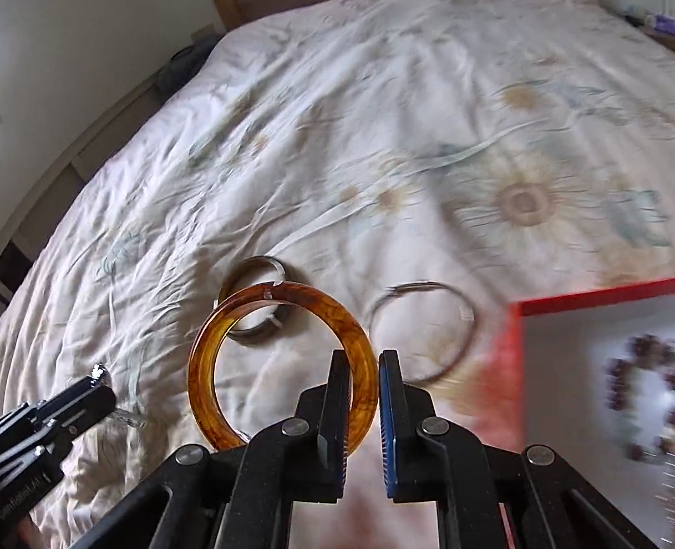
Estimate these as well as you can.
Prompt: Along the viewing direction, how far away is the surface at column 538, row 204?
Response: 0.234 meters.

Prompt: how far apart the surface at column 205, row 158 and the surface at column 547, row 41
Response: 0.679 meters.

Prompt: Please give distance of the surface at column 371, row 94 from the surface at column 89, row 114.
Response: 1.520 meters.

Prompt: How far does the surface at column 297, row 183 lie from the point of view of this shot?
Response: 0.337 meters.

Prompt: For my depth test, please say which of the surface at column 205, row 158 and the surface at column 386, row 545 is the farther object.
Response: The surface at column 205, row 158.

